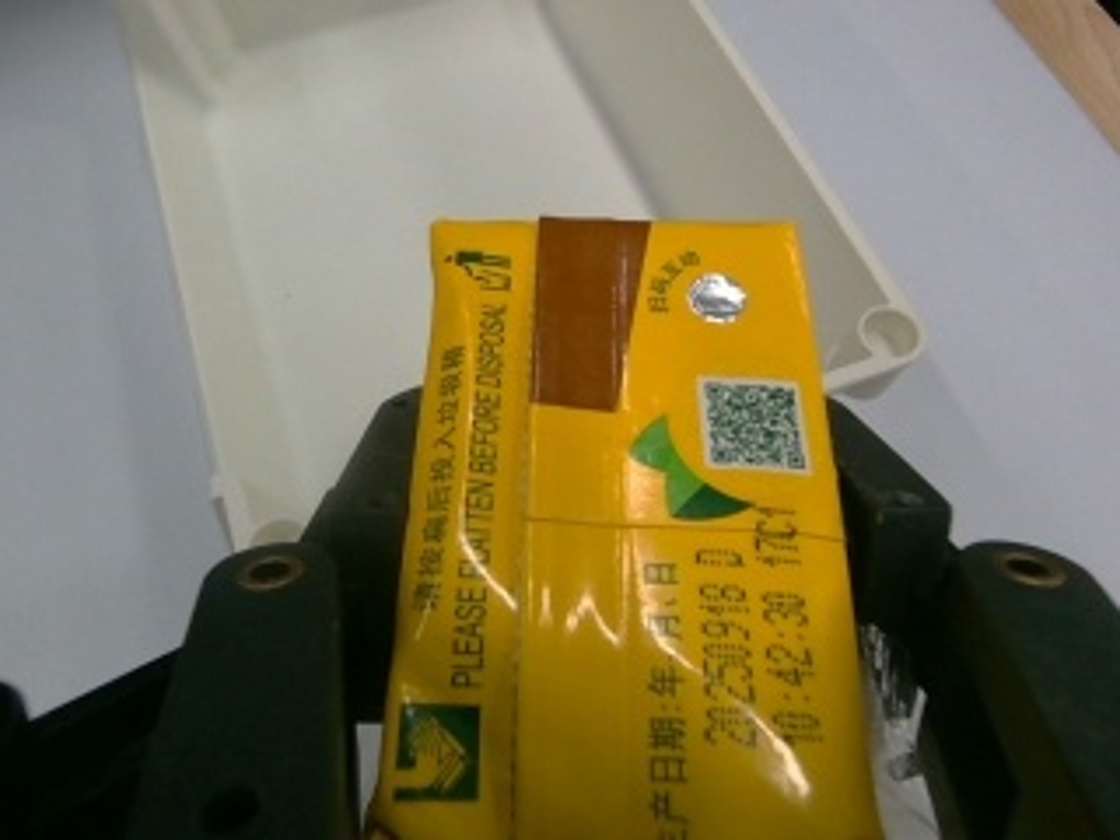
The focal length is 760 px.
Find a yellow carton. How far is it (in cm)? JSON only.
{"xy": [628, 677], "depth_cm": 6.8}
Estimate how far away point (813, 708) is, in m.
0.067
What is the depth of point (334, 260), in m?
0.313
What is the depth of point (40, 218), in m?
0.324
